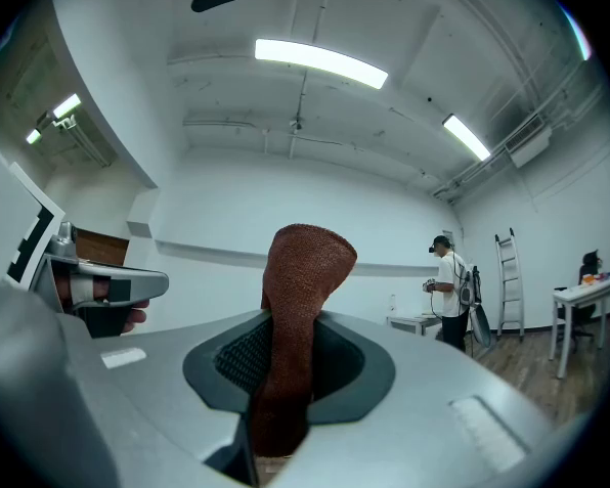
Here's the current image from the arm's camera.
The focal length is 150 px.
> what is distance of the spot at pixel (228, 294) to the camera
Use meters.
1.59 m
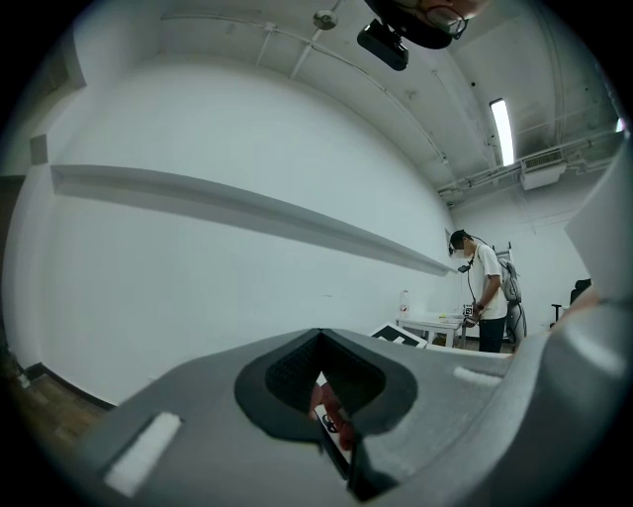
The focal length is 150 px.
> what is distance of the spot at pixel (370, 238) to the camera
Use meters.
1.18 m
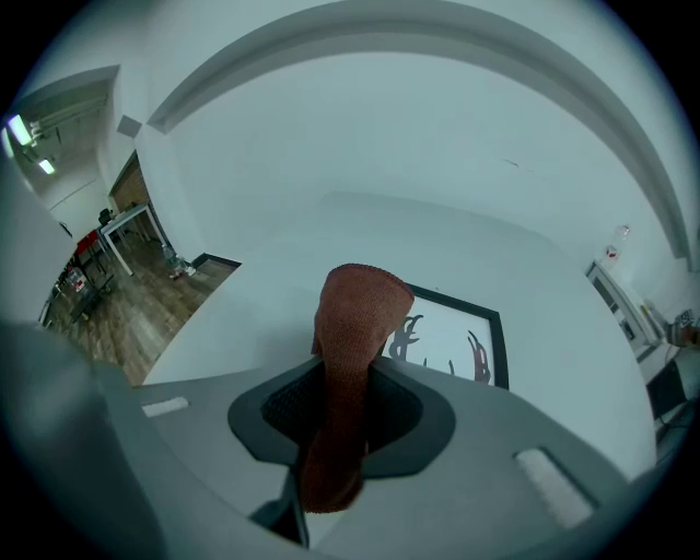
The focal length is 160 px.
> what is distance of the spot at pixel (249, 241) to the camera
Use meters.
1.04 m
